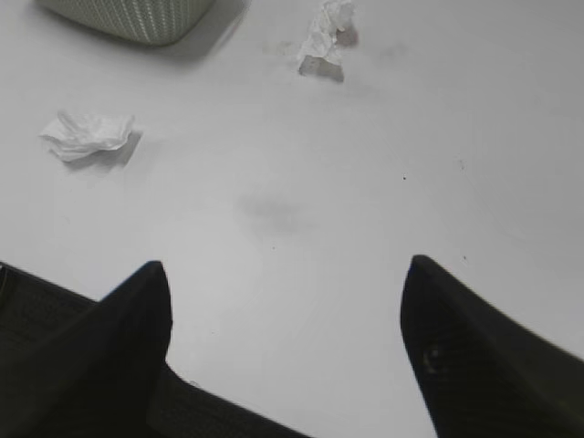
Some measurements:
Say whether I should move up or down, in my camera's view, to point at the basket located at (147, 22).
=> up
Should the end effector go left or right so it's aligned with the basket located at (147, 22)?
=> left
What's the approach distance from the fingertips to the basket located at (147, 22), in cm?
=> 33.6 centimetres
